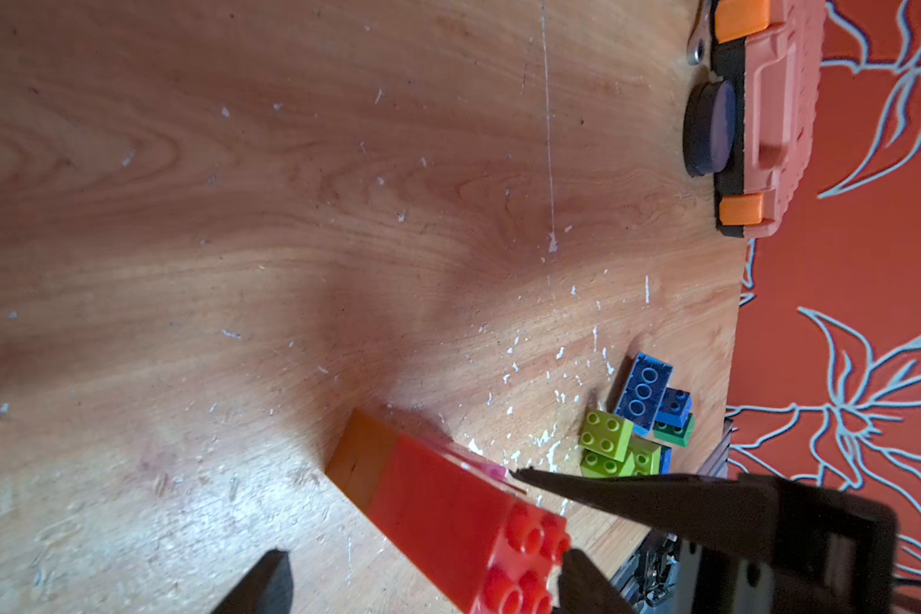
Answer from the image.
How far is the brown brick at (361, 453) from where the picture was taken? Tell me briefly.
Depth: 170 millimetres.
am I lined up on the brown brick at (361, 453) to within 18 millimetres
Answer yes or no.
no
